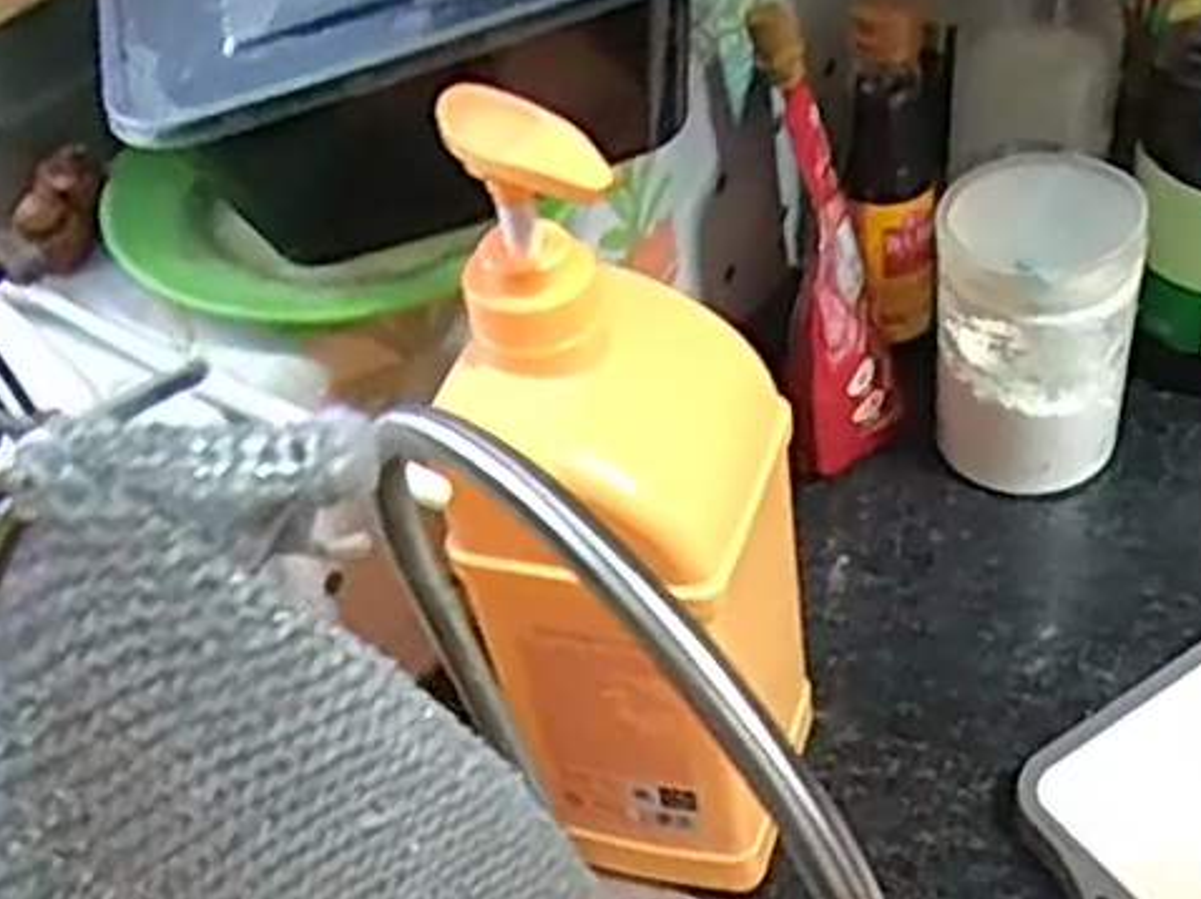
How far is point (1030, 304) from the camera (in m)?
0.601
